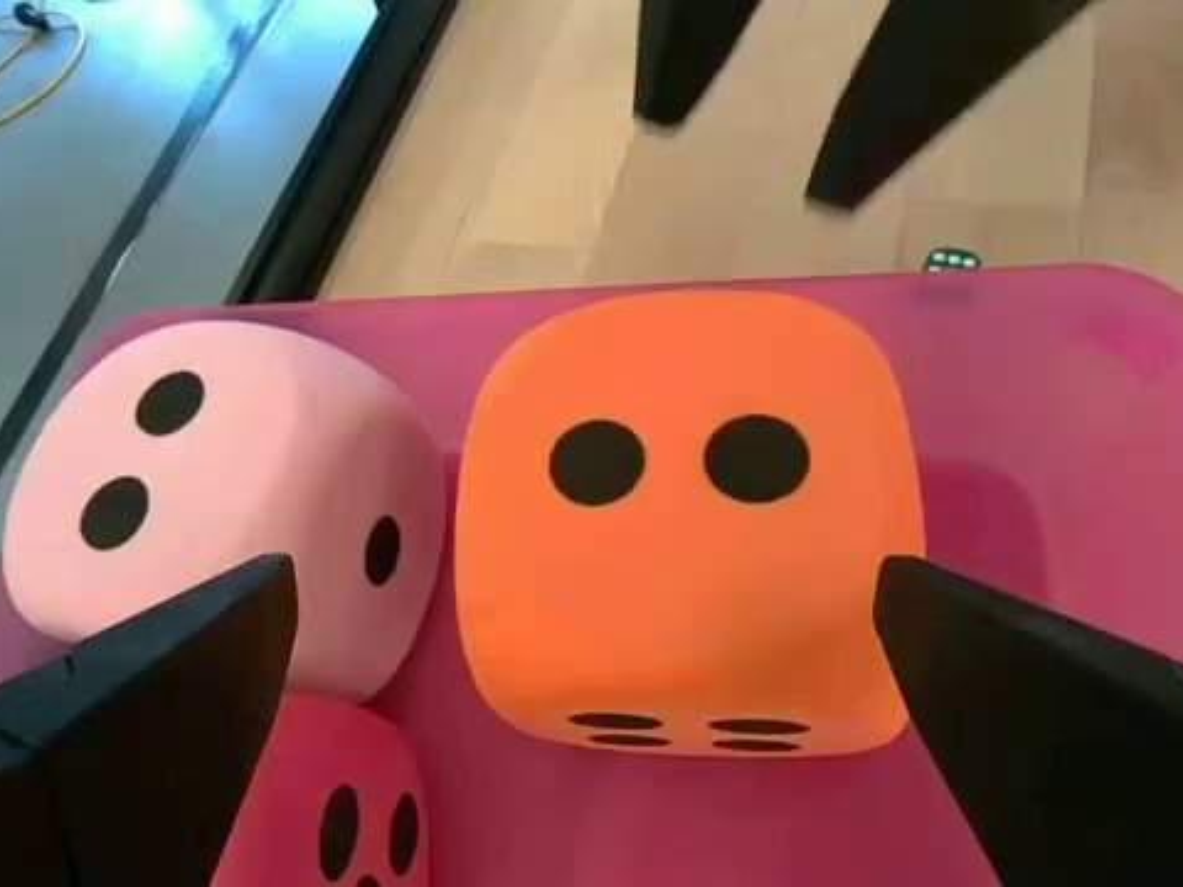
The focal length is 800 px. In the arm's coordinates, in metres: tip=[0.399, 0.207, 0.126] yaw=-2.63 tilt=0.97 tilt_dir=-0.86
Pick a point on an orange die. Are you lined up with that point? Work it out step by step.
Orange die: pixel (688, 506)
Where the gripper would land if lowered vertically: (608, 652)
Error right in the image: about 0.016 m
Error up in the image: about 0.022 m
Image right, in the arm's axes = (cos(yaw), sin(yaw)) = (cos(-2.63), sin(-2.63)) = (-0.872, -0.490)
Image up, in the arm's axes = (-sin(yaw), cos(yaw)) = (0.490, -0.872)
Move = error right * image right + error up * image up = 0.016 * (-0.872, -0.490) + 0.022 * (0.490, -0.872) = (-0.003, -0.027) m
New position = tip + move = (0.399, 0.207) + (-0.003, -0.027) = (0.396, 0.180) m
Length of the move = sqrt((-0.003)^2 + (-0.027)^2) = 0.027 m
Lined up (within 0.02 m)? 0.027 >= 0.02, so no
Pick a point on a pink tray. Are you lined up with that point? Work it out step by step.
Pink tray: pixel (1090, 491)
Where the gripper would land if lowered vertically: (608, 652)
Error right in the image: about 0.106 m
Error up in the image: about 0.050 m
Image right, in the arm's axes = (cos(yaw), sin(yaw)) = (cos(-2.63), sin(-2.63)) = (-0.872, -0.490)
Image up, in the arm's axes = (-sin(yaw), cos(yaw)) = (0.490, -0.872)
Move = error right * image right + error up * image up = 0.106 * (-0.872, -0.490) + 0.050 * (0.490, -0.872) = (-0.068, -0.096) m
New position = tip + move = (0.399, 0.207) + (-0.068, -0.096) = (0.331, 0.111) m
Length of the move = sqrt((-0.068)^2 + (-0.096)^2) = 0.118 m
Lined up (within 0.02 m)? 0.118 >= 0.02, so no
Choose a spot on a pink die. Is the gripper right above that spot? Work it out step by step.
Pink die: pixel (235, 447)
Where the gripper would land if lowered vertically: (608, 652)
Error right in the image: about -0.075 m
Error up in the image: about 0.050 m
Image right, in the arm's axes = (cos(yaw), sin(yaw)) = (cos(-2.63), sin(-2.63)) = (-0.872, -0.490)
Image up, in the arm's axes = (-sin(yaw), cos(yaw)) = (0.490, -0.872)
Move = error right * image right + error up * image up = -0.075 * (-0.872, -0.490) + 0.050 * (0.490, -0.872) = (0.090, -0.007) m
New position = tip + move = (0.399, 0.207) + (0.090, -0.007) = (0.489, 0.200) m
Length of the move = sqrt(0.090^2 + (-0.007)^2) = 0.090 m
Lined up (within 0.02 m)? 0.090 >= 0.02, so no
